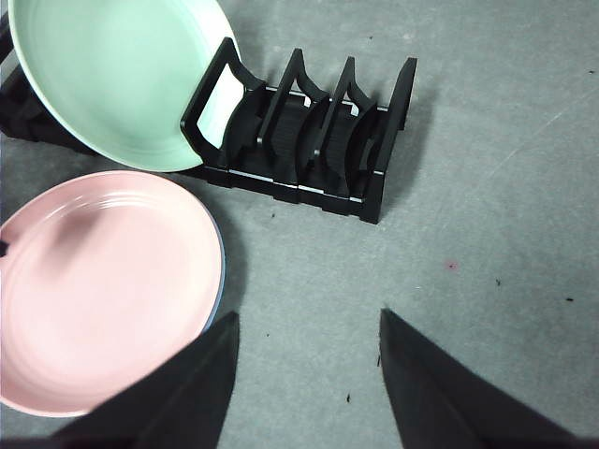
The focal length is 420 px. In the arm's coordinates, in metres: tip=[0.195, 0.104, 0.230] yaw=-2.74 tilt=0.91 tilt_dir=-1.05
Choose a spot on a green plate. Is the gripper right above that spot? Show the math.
Green plate: at (115, 67)
Going straight down, the gripper lands at: (349, 411)
Gap right in the picture ≈ -0.180 m
Gap up in the picture ≈ 0.255 m
Picture right, in the arm's axes = (cos(yaw), sin(yaw)) = (cos(-2.74), sin(-2.74)) = (-0.920, -0.391)
Picture up, in the arm's axes = (-sin(yaw), cos(yaw)) = (0.391, -0.920)
Move = gap right · picture right + gap up · picture up = -0.180 · (-0.920, -0.391) + 0.255 · (0.391, -0.920) = (0.265, -0.164) m
Goal = tip + move = (0.195, 0.104) + (0.265, -0.164) = (0.460, -0.060) m
Distance to move = √(0.265² + (-0.164)²) = 0.312 m
Lined up (within 0.02 m)? 0.312 ≥ 0.02, so no
